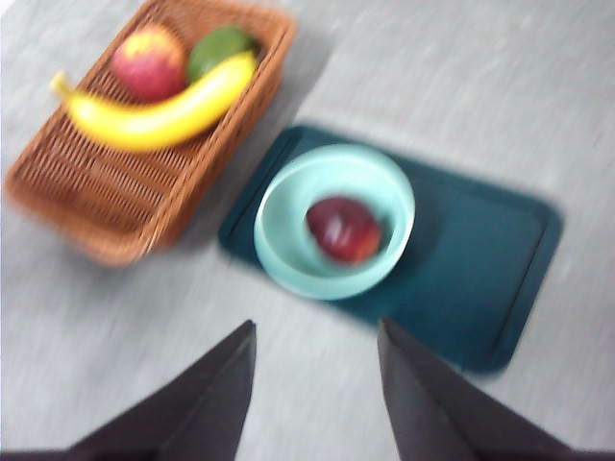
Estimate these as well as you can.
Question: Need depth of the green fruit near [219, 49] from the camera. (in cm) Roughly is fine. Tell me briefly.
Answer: The range from the camera to the green fruit near [219, 49] is 42 cm.

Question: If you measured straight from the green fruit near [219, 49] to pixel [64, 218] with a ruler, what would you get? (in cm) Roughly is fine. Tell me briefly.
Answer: The distance separating the green fruit near [219, 49] and pixel [64, 218] is roughly 21 cm.

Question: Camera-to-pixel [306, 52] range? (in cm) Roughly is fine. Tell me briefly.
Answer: Pixel [306, 52] lies at roughly 48 cm from the camera.

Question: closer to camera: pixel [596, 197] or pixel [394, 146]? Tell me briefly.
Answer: Of pixel [596, 197] and pixel [394, 146], the lower depth value goes to pixel [596, 197].

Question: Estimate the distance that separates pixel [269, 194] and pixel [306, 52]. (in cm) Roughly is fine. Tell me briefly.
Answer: Measured in 3D, the distance from pixel [269, 194] to pixel [306, 52] is 22 cm.

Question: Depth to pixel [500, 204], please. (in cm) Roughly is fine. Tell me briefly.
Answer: Measured from the camera, pixel [500, 204] is 36 cm away.

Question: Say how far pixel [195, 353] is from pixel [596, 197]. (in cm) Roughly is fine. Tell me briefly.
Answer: Straight-line distance, pixel [195, 353] to pixel [596, 197]: 35 cm.

